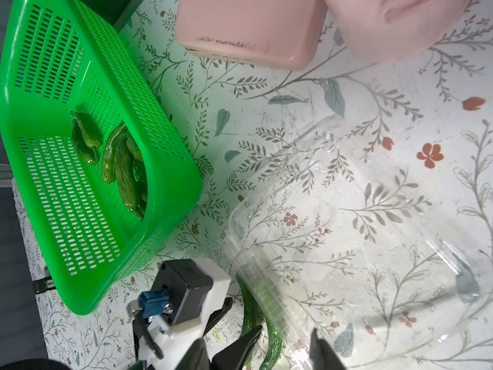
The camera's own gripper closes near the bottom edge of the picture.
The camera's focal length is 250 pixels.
Prompt: How far is the pink case located at 249,24 from where the fingertips are in cm? Use a full sentence.
Response: Right now, the pink case located at 249,24 is 25.1 cm from the gripper tips.

